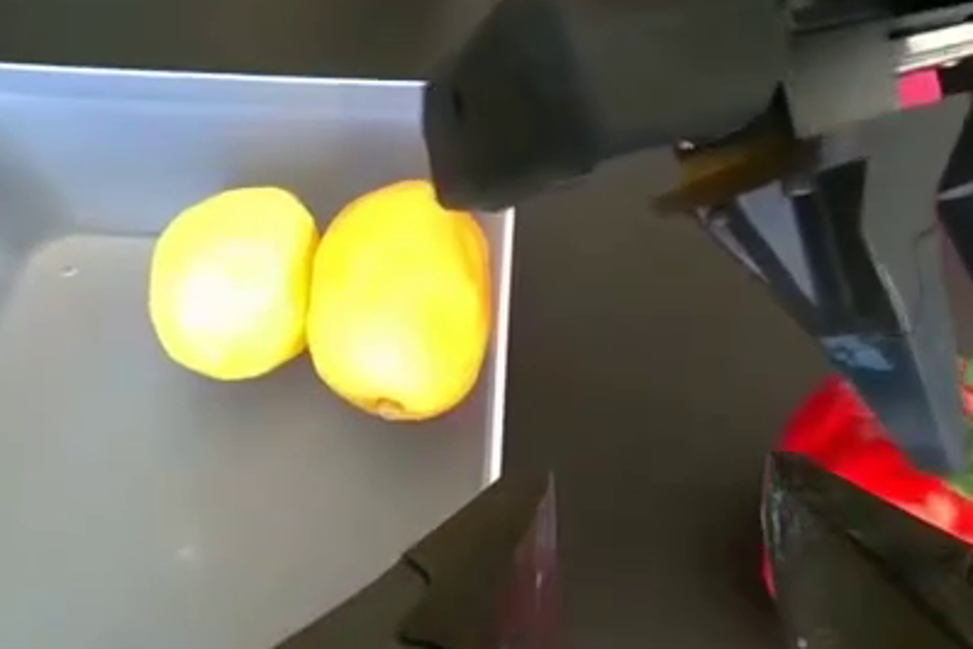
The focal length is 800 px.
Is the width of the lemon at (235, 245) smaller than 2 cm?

no

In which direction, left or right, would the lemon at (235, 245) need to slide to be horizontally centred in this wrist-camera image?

right

